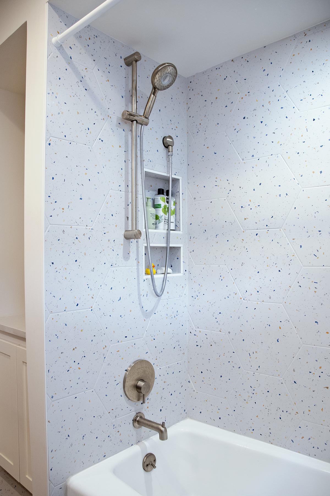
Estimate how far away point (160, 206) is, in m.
1.813
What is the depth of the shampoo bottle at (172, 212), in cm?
192.0
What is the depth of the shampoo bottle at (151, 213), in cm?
179.5
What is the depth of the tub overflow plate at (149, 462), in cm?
159.7
